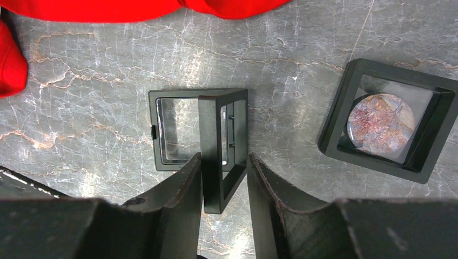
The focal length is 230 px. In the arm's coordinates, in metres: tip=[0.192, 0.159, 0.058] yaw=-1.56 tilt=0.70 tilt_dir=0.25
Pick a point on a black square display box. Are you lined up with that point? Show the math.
Black square display box: pixel (411, 84)
Where the gripper would land, going straight down: (225, 156)
Offset right in the picture ≈ 0.121 m
Offset up in the picture ≈ 0.045 m
Picture right, in the arm's axes = (cos(yaw), sin(yaw)) = (cos(-1.56), sin(-1.56)) = (0.011, -1.000)
Picture up, in the arm's axes = (-sin(yaw), cos(yaw)) = (1.000, 0.011)
Move = offset right · picture right + offset up · picture up = 0.121 · (0.011, -1.000) + 0.045 · (1.000, 0.011) = (0.046, -0.121) m
Goal = tip + move = (0.192, 0.159) + (0.046, -0.121) = (0.238, 0.038) m
Length of the move = √(0.046² + (-0.121)²) = 0.129 m
Lined up (within 0.02 m)? 0.129 ≥ 0.02, so no
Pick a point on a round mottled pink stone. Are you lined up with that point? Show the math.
Round mottled pink stone: pixel (381, 123)
Where the gripper would land, going straight down: (225, 156)
Offset right in the picture ≈ 0.103 m
Offset up in the picture ≈ 0.018 m
Picture right, in the arm's axes = (cos(yaw), sin(yaw)) = (cos(-1.56), sin(-1.56)) = (0.011, -1.000)
Picture up, in the arm's axes = (-sin(yaw), cos(yaw)) = (1.000, 0.011)
Move = offset right · picture right + offset up · picture up = 0.103 · (0.011, -1.000) + 0.018 · (1.000, 0.011) = (0.019, -0.103) m
Goal = tip + move = (0.192, 0.159) + (0.019, -0.103) = (0.211, 0.056) m
Length of the move = √(0.019² + (-0.103)²) = 0.105 m
Lined up (within 0.02 m)? 0.105 ≥ 0.02, so no
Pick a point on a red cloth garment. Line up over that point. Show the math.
Red cloth garment: pixel (80, 11)
Where the gripper would land, going straight down: (225, 156)
Offset right in the picture ≈ -0.137 m
Offset up in the picture ≈ 0.106 m
Picture right, in the arm's axes = (cos(yaw), sin(yaw)) = (cos(-1.56), sin(-1.56)) = (0.011, -1.000)
Picture up, in the arm's axes = (-sin(yaw), cos(yaw)) = (1.000, 0.011)
Move = offset right · picture right + offset up · picture up = -0.137 · (0.011, -1.000) + 0.106 · (1.000, 0.011) = (0.104, 0.138) m
Goal = tip + move = (0.192, 0.159) + (0.104, 0.138) = (0.296, 0.297) m
Length of the move = √(0.104² + 0.138²) = 0.173 m
Already lined up (within 0.02 m)? 0.173 ≥ 0.02, so no
